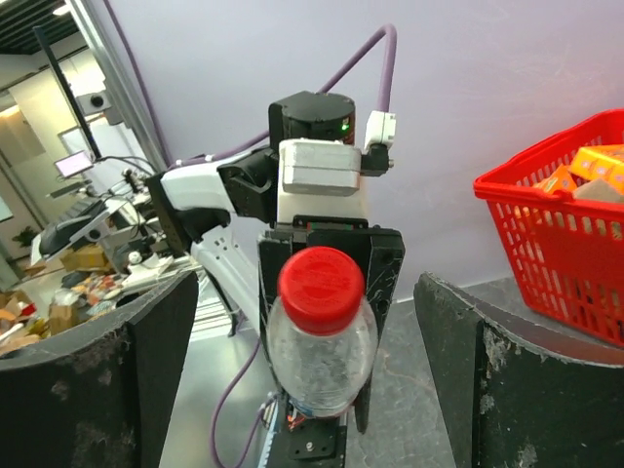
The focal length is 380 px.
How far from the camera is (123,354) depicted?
90mm

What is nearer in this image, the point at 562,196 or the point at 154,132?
the point at 562,196

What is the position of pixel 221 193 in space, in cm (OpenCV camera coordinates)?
(-9.8, -4.6, 42.2)

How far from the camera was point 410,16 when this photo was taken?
64.3cm

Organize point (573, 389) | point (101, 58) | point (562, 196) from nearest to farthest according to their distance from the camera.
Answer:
1. point (573, 389)
2. point (562, 196)
3. point (101, 58)

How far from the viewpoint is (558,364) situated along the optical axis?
65 mm

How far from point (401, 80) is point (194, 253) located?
47.1 centimetres

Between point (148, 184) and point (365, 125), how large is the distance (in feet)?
1.343

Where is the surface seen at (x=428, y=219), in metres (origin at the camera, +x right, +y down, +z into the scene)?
(0.243, -0.032, 0.784)

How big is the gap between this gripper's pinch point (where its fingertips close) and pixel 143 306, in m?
0.062

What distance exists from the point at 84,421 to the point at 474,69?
748 millimetres

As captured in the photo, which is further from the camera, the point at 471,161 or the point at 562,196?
the point at 471,161

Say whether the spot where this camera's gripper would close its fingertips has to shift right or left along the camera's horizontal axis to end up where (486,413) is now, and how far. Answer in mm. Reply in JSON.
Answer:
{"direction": "right", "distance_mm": 45}

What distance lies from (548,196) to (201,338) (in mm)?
791

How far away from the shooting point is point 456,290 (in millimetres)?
120

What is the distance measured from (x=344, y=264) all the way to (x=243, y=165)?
0.238 meters

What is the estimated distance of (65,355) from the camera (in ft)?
0.241

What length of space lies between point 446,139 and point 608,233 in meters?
0.352

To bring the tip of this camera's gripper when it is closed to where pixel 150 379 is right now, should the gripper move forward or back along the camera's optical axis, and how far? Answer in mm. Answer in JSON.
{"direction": "back", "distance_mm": 44}

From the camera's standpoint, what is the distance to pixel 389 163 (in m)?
0.215

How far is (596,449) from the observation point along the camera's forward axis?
0.202 ft

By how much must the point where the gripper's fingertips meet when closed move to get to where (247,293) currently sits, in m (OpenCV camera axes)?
(-0.088, 0.066, 0.394)

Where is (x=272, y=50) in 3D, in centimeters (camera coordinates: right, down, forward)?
(-6.9, -33.9, 69.6)

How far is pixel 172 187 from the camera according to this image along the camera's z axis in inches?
19.59

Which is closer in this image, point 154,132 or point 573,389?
point 573,389

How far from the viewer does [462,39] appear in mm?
645

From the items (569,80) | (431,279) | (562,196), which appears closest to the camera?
(431,279)
